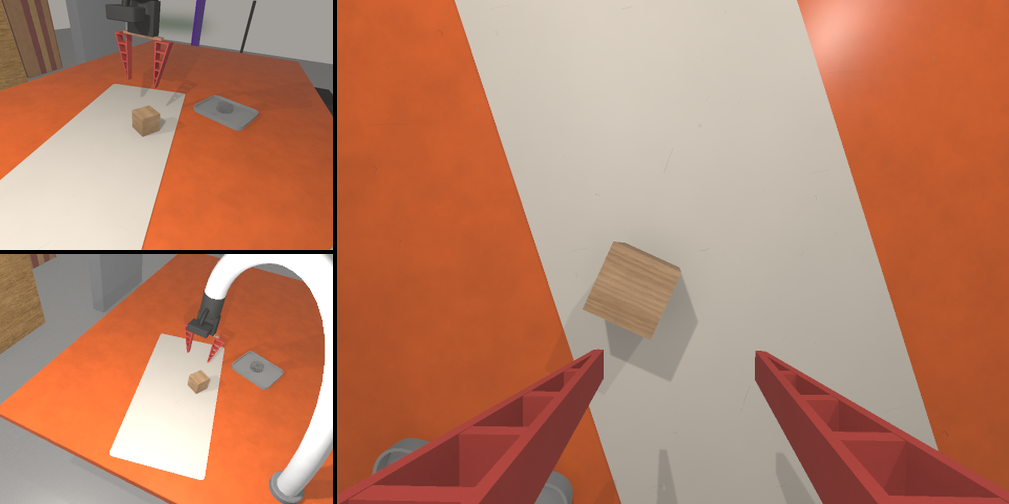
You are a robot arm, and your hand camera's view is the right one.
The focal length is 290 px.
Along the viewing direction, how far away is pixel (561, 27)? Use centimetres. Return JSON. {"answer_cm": 24.6}
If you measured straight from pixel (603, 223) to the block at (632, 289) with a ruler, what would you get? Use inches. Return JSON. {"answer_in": 3.1}
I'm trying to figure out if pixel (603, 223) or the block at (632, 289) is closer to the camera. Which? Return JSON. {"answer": "block at (632, 289)"}
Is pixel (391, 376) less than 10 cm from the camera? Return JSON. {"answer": false}
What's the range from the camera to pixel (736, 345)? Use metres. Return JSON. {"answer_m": 0.251}
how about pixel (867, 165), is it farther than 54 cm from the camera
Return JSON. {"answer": false}
